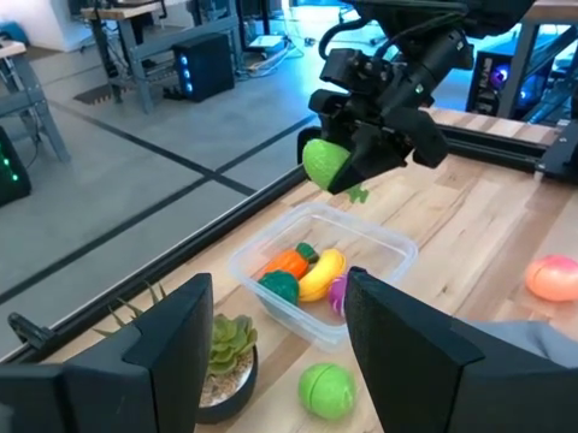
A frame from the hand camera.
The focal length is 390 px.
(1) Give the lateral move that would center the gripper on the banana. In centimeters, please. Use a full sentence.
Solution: The side-to-side move that centers the gripper on the banana is 9.7 cm right.
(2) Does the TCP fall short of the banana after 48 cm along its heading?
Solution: no
